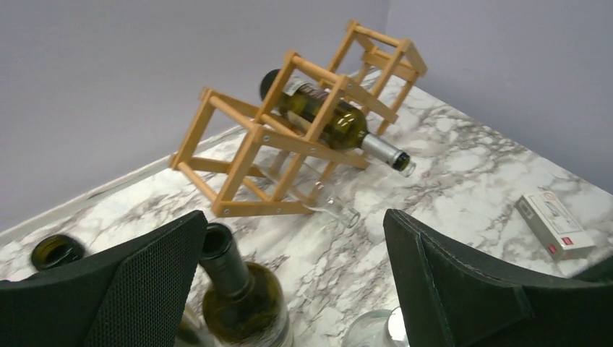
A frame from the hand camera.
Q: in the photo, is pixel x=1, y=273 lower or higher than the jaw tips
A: lower
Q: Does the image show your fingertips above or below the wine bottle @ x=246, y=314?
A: above
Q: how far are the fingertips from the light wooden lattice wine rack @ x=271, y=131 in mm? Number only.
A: 235
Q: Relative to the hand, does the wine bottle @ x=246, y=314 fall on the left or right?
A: left
